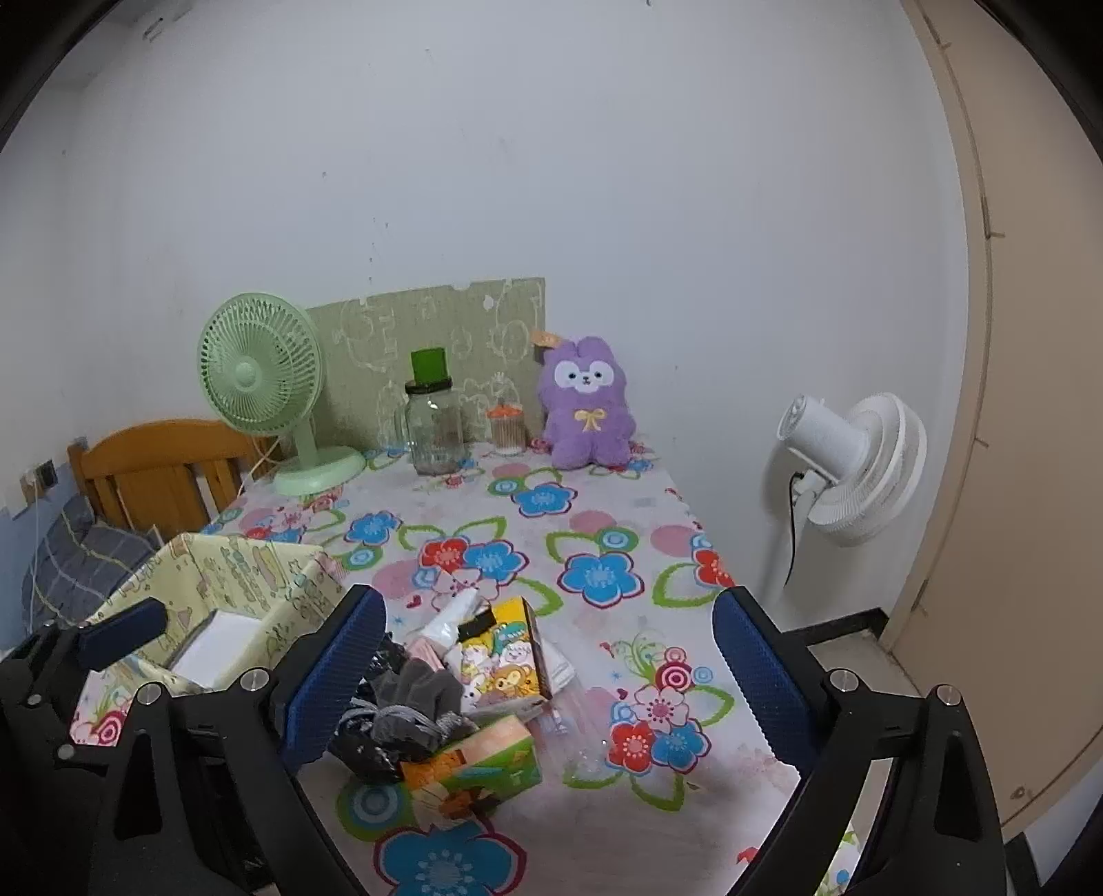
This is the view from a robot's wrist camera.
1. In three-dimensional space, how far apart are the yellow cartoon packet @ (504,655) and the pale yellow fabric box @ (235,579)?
approximately 26.8 cm
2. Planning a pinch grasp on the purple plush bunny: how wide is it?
approximately 13.0 cm
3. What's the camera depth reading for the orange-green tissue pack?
approximately 17.5 cm
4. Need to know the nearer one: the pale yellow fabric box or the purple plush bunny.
the pale yellow fabric box
